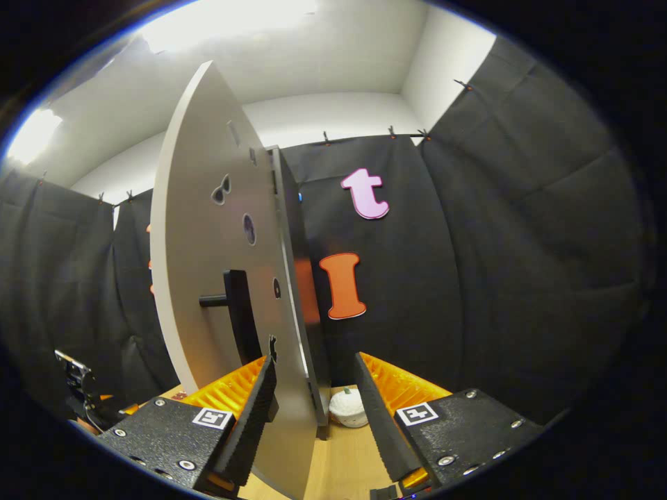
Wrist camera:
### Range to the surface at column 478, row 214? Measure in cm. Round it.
About 69 cm from the camera.

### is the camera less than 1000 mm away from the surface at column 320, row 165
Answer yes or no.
Yes

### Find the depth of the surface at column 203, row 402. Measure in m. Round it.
Depth: 0.07 m.

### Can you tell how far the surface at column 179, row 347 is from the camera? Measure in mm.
Estimated at 90 mm.

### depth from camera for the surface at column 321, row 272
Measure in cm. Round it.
Somewhere near 76 cm.

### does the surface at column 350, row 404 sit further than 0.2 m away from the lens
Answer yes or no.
Yes

